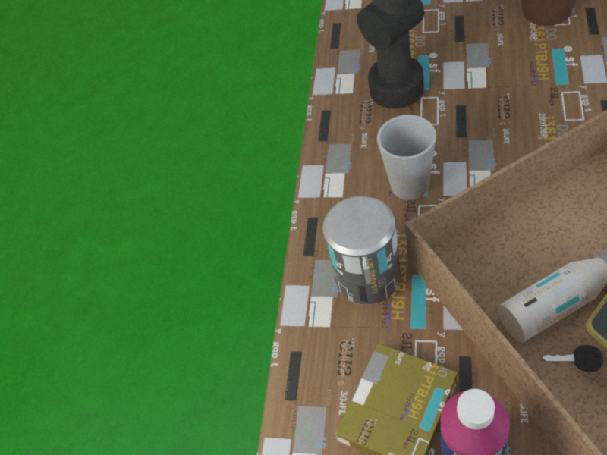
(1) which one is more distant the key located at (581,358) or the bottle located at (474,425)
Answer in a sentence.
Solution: Of the key located at (581,358) and the bottle located at (474,425), the one sitting further away is the key.
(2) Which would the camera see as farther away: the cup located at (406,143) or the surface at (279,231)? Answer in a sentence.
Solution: Of the cup located at (406,143) and the surface at (279,231), the more distant from the viewpoint is the surface at (279,231).
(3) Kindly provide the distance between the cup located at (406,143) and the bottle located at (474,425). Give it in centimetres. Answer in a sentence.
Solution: The straight-line distance between the cup located at (406,143) and the bottle located at (474,425) is 38.1 centimetres.
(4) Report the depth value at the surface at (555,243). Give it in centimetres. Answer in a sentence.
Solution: In camera coordinates, the surface at (555,243) has a depth of 81.0 centimetres.
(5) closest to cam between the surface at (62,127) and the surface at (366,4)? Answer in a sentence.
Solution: Between the surface at (62,127) and the surface at (366,4), the lens is nearest to the surface at (366,4).
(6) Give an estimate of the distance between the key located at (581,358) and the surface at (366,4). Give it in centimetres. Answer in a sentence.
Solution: The 3D distance between the key located at (581,358) and the surface at (366,4) comes to 62.9 centimetres.
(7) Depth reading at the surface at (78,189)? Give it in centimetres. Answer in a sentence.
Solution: In camera coordinates, the surface at (78,189) has a depth of 223.9 centimetres.
